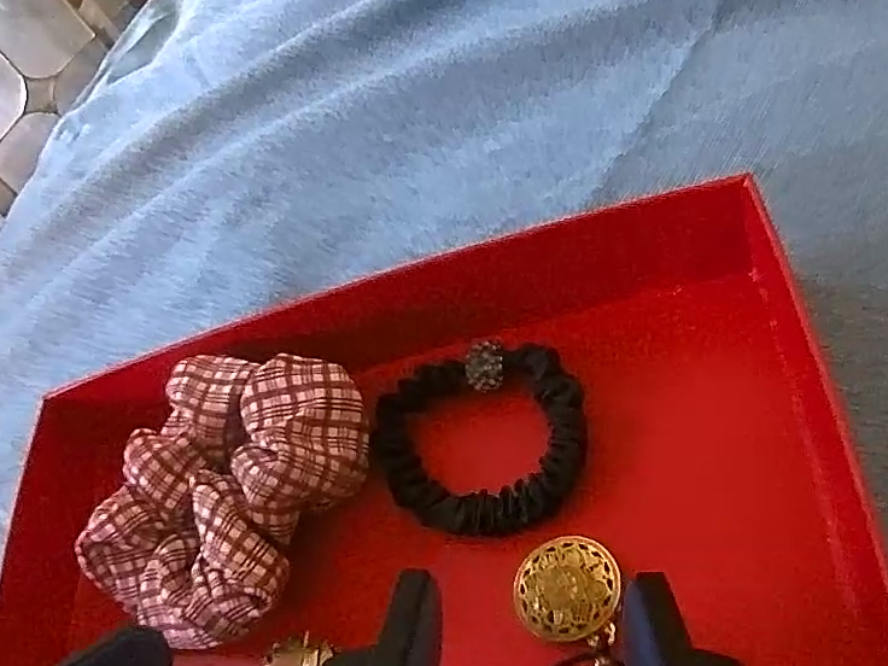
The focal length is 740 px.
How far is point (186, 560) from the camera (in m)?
0.18
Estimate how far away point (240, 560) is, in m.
0.16
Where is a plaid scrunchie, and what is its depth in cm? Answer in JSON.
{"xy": [255, 447], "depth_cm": 18.0}
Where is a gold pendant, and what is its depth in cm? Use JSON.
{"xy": [571, 578], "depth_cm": 16.3}
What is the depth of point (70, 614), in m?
0.20
